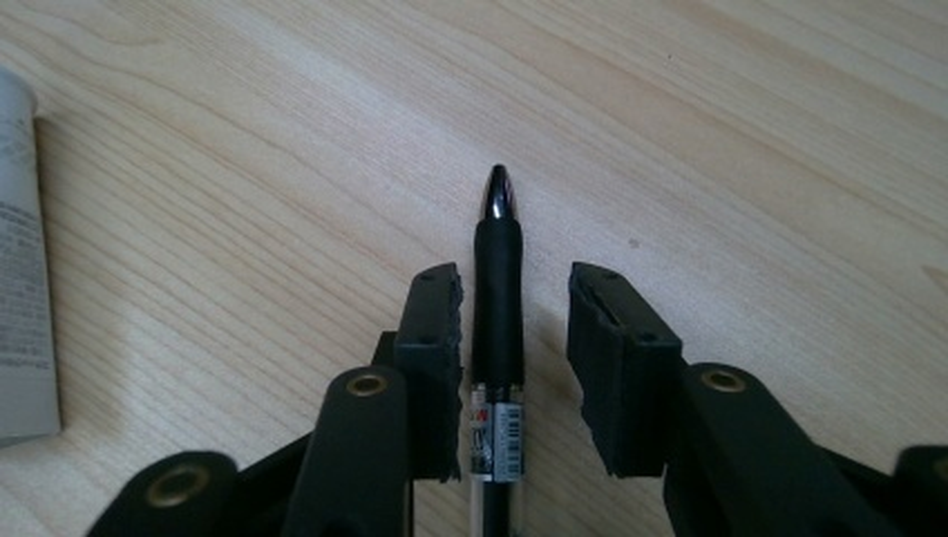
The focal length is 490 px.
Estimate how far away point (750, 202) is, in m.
0.13
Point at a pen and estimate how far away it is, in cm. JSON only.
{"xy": [499, 236], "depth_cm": 9.5}
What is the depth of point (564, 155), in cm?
13.3
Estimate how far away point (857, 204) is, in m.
0.13
